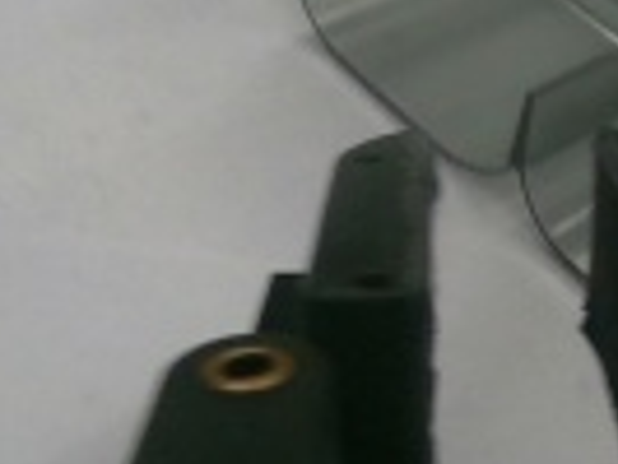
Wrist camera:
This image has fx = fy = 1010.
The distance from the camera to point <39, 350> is 14.8 centimeters.
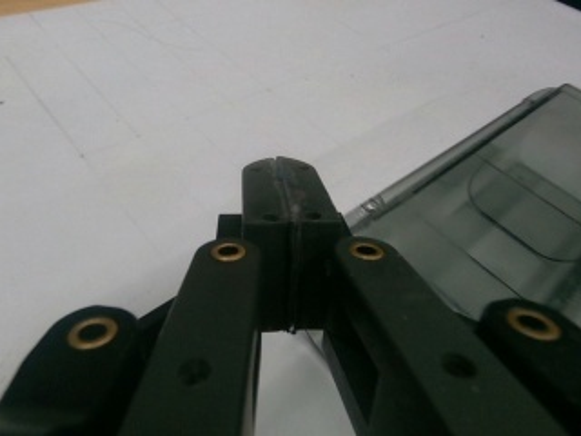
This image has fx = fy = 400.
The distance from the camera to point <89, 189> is 17.2 centimeters.
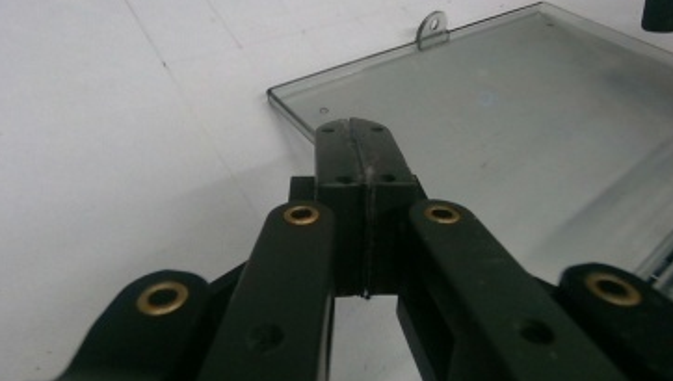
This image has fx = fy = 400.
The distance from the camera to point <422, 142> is 16.1 centimeters.
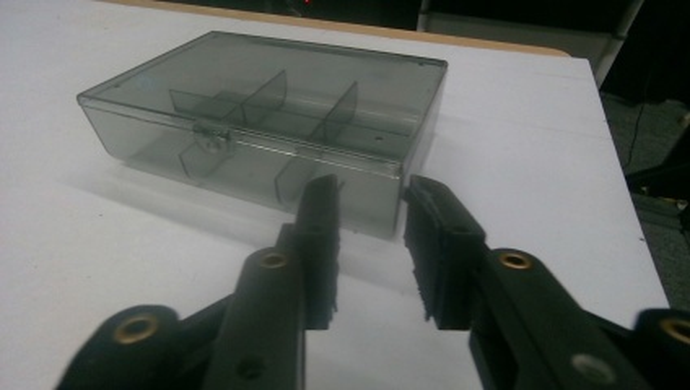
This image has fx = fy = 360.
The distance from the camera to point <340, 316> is 14.8 centimeters.
